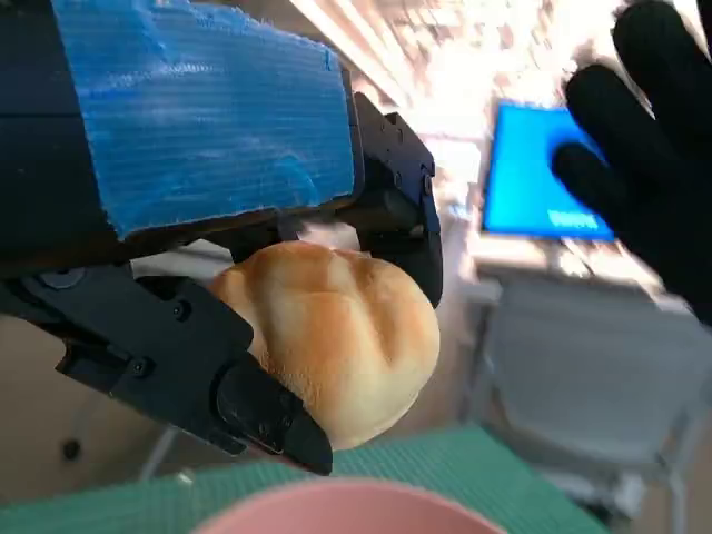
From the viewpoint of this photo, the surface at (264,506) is 226 millimeters away.
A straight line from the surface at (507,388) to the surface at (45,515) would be 905 millimeters long.
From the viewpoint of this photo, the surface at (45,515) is 325 millimeters away.
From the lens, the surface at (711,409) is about 876 millimeters away.
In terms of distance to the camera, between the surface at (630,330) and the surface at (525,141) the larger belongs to the surface at (525,141).
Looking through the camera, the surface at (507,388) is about 1007 millimeters away.
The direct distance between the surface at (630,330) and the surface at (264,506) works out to 921 millimeters.
